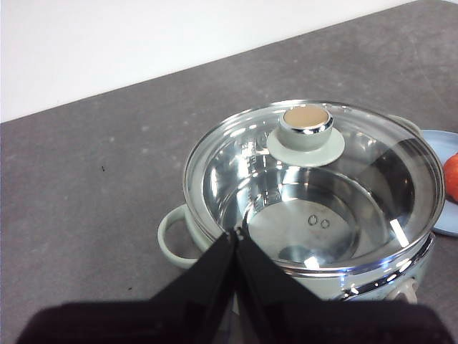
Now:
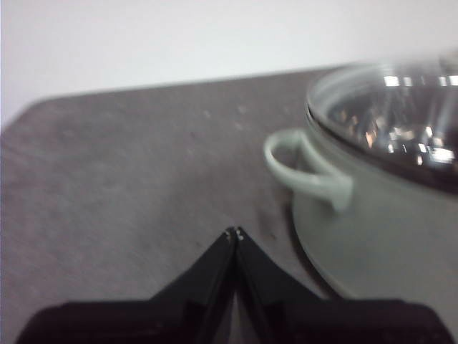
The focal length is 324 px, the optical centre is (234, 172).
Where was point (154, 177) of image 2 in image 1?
[77, 227]
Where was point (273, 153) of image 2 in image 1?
[164, 236]
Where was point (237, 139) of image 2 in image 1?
[146, 167]
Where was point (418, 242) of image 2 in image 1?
hidden
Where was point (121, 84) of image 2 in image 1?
[15, 113]
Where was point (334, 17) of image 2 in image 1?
[214, 16]
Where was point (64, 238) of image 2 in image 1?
[12, 310]
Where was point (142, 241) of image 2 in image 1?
[81, 297]
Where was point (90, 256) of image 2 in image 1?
hidden
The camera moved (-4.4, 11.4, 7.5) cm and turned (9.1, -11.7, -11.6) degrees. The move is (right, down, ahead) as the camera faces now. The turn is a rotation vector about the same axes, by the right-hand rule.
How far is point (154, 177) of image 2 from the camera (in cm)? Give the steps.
In image 1: (77, 227)
Lens distortion: small
With the camera's turn undone = (77, 227) rotated by (-9.1, 11.7, 11.6) degrees = (136, 250)
Shift in y = 250 - 177 = 73 px
Pixels from centre = 250 - 172 = 78 px
Depth = (focal length * move down - pixels from centre * move ahead) / shift = (324 * 11.4 - 78 * 7.5) / 73 = (3693.6 - 585) / 73 = 3108.6 / 73 = 42.6 cm
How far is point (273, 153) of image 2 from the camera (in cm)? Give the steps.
In image 1: (164, 236)
Lens distortion: small
With the camera's turn undone = (164, 236) rotated by (-9.1, 11.7, 11.6) degrees = (213, 280)
Shift in y = 280 - 153 = 127 px
Pixels from centre = 280 - 172 = 108 px
Depth = (focal length * move down - pixels from centre * move ahead) / shift = (324 * 11.4 - 108 * 7.5) / 127 = (3693.6 - 810) / 127 = 2883.6 / 127 = 22.7 cm
